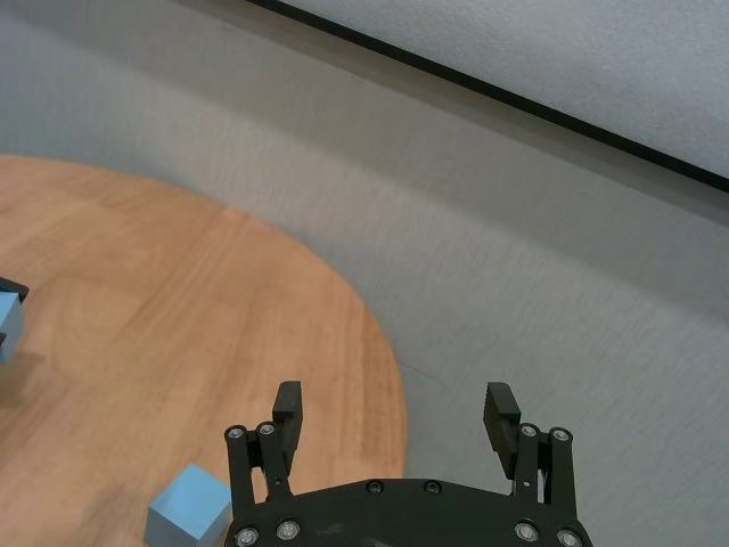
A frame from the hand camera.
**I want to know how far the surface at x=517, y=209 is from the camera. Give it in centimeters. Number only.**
50.4

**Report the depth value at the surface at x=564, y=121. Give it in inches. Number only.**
17.5

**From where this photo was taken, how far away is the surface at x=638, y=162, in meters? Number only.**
0.454

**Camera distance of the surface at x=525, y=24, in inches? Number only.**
16.6

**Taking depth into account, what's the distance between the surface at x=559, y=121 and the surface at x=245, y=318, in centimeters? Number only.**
36.2

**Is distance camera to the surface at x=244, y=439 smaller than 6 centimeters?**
No.

